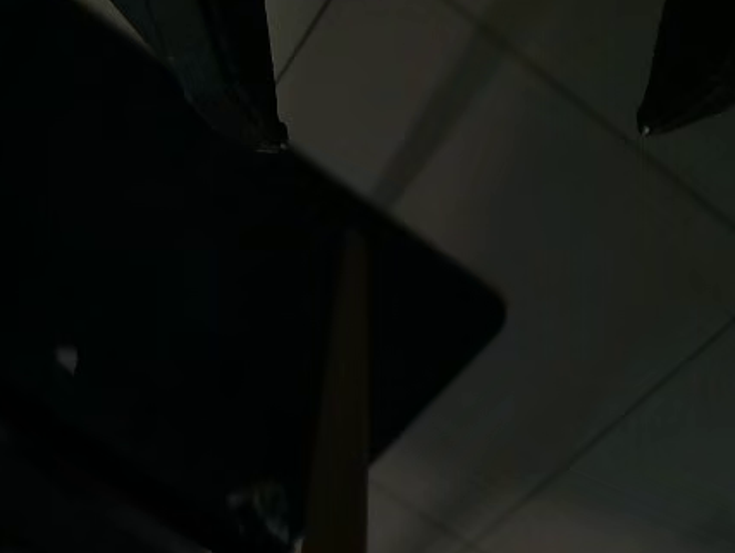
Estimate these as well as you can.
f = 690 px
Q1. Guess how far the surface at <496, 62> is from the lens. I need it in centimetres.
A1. roughly 65.3 cm

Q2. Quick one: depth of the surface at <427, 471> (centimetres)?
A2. roughly 89.3 cm

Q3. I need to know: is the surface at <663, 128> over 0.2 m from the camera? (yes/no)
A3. no

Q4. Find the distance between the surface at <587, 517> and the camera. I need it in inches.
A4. roughly 35.4 in

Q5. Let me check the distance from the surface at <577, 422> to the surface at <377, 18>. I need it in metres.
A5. roughly 0.529 m

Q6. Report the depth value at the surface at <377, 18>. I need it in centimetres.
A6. roughly 65.4 cm

